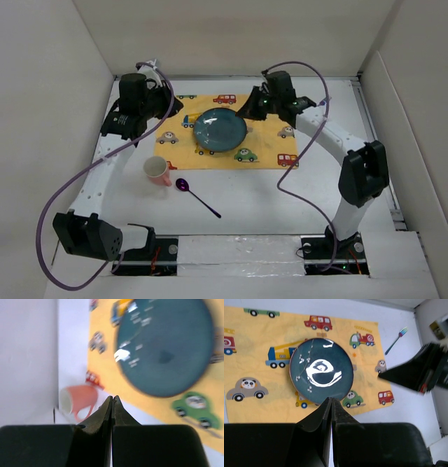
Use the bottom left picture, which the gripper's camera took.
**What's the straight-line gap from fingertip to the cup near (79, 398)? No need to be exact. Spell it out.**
thirty centimetres

